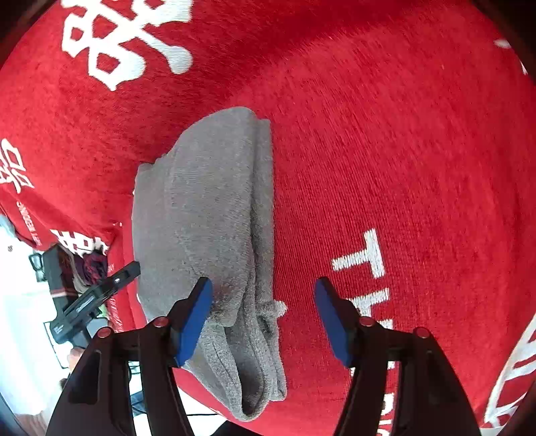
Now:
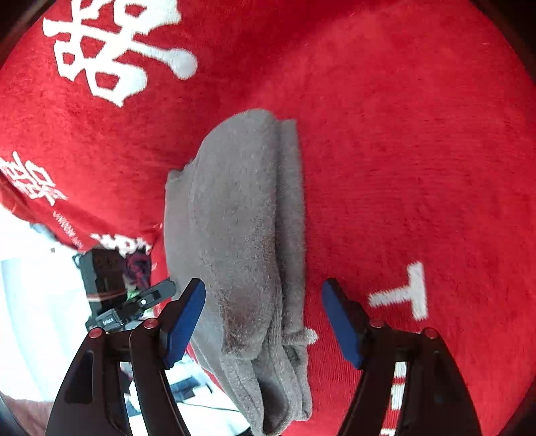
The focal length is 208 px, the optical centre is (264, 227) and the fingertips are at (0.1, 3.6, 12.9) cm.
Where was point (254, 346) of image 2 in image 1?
[231, 312]
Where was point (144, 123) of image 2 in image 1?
[130, 112]
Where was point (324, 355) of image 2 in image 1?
[294, 325]
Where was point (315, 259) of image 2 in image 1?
[282, 233]
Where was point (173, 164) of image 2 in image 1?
[145, 157]
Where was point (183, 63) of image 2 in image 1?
[180, 60]
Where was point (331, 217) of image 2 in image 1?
[296, 197]
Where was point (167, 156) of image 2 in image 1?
[142, 148]
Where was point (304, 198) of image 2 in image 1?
[274, 182]
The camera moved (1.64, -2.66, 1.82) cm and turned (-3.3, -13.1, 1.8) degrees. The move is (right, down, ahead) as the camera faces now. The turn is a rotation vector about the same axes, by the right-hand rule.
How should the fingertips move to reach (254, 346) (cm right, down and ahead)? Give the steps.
Same point in image 1: (231, 312)
Lens distortion: too large to triangulate
Depth by eye ≈ 12.6 cm
Right of the camera ≈ -0.7 cm
Down from the camera ≈ 8.2 cm
Offset = (right, down, depth) - fingertips = (-0.7, 8.2, 12.6) - (0.1, 3.6, 12.9) = (-0.8, 4.6, -0.3) cm
If I closed now, would that point be between the fingertips? no
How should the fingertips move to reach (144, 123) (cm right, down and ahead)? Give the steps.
Same point in image 1: (130, 112)
Lens distortion: too large to triangulate
Depth by eye ≈ 19.1 cm
Right of the camera ≈ -14.0 cm
Down from the camera ≈ -12.2 cm
Offset = (right, down, depth) - fingertips = (-14.0, -12.2, 19.1) - (0.1, 3.6, 12.9) = (-14.1, -15.8, 6.2) cm
If I closed now, would that point be between the fingertips? no
